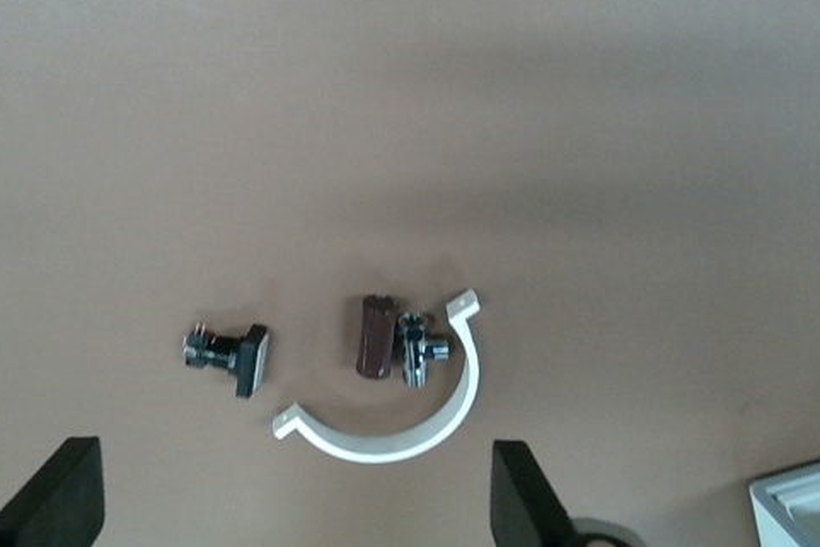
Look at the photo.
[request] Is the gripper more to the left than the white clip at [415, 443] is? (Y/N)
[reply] Y
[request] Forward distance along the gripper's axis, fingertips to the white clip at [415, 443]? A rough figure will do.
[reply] 38 cm
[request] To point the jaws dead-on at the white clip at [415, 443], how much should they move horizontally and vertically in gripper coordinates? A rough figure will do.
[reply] 7 cm right / 15 cm down
